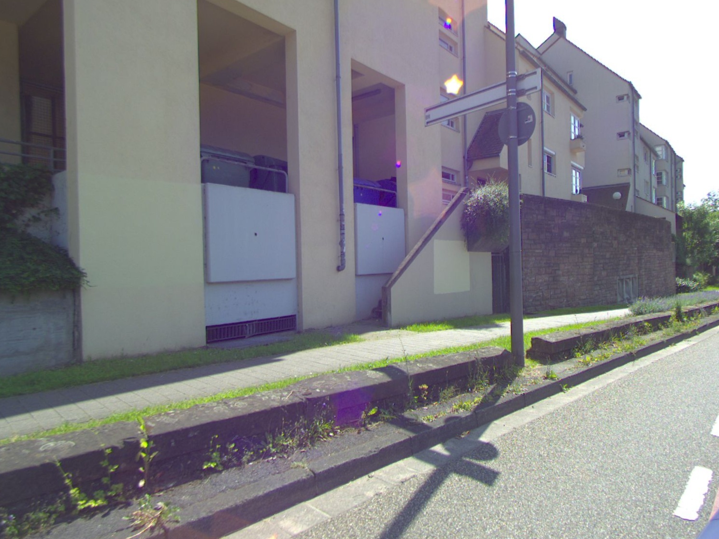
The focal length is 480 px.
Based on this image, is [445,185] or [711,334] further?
[445,185]

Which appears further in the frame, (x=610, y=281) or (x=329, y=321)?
(x=610, y=281)

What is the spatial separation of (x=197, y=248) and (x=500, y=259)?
1002cm

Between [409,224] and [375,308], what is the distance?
2.50 m

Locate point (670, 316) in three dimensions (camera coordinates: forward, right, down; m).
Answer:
(11.85, 7.64, 1.11)

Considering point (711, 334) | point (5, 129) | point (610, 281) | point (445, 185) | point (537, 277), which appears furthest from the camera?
point (610, 281)

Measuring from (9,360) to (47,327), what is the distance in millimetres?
522

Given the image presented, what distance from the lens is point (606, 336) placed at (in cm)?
856

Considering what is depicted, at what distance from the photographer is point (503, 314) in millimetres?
12975

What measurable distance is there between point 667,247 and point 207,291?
2672 centimetres

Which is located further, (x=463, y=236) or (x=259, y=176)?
(x=463, y=236)

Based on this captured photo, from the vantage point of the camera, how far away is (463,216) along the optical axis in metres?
12.9

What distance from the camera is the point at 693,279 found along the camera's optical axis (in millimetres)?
36599

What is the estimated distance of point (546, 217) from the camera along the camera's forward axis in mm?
15656

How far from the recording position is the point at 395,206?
507 inches

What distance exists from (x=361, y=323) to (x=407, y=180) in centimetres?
408

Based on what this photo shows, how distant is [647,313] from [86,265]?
11.7m

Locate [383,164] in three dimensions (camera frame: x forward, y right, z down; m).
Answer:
(18.05, 0.91, -3.79)

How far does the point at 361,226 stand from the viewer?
431 inches

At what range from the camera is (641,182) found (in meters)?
38.3

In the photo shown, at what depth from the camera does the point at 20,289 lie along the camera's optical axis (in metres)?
5.71

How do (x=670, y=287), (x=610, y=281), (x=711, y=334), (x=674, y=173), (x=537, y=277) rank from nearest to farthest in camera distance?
(x=711, y=334), (x=537, y=277), (x=610, y=281), (x=670, y=287), (x=674, y=173)

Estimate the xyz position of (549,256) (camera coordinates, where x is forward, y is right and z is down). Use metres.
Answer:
(15.75, 6.21, -0.42)
